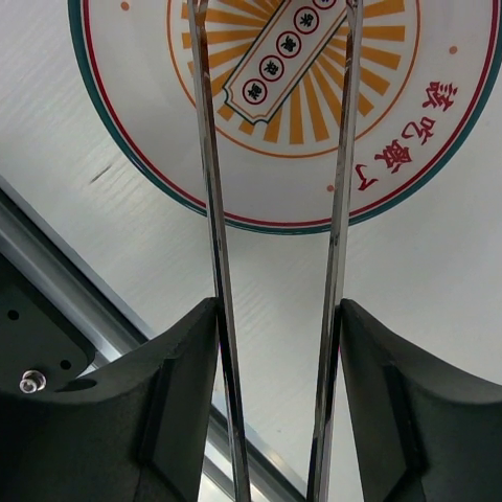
(1) From the wrist camera, does the patterned plate at (415, 157) show up left or right of the gripper?
Solution: Right
(2) How far ahead along the tool axis is the patterned plate at (415, 157) from the TCP? Round it.
Solution: Around 9 cm
